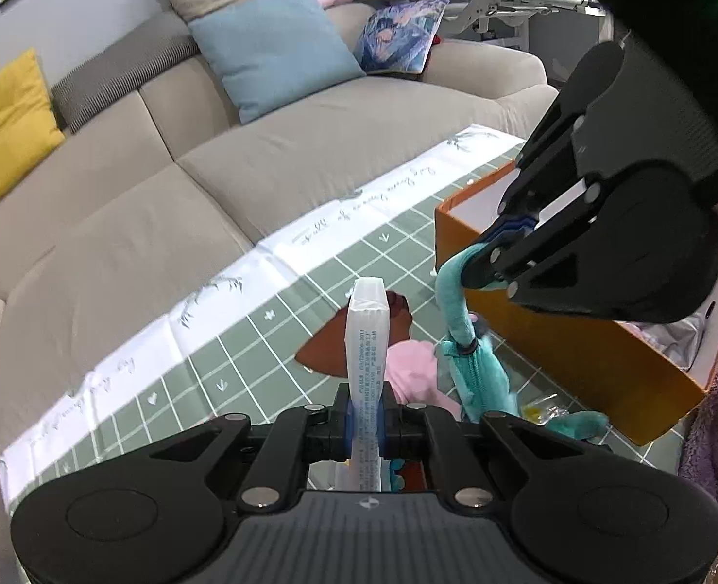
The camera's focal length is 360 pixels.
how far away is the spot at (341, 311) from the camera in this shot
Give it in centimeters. Close to 41.9 centimeters.
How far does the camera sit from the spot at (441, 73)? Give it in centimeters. Somewhere near 95.1 centimeters.
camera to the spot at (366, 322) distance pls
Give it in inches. Approximately 4.4 inches.
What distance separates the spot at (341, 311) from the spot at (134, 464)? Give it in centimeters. ~35.9 centimeters
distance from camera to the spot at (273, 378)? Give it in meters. It's roughly 0.381 meters from the lens.
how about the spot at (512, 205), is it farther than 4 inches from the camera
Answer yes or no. yes
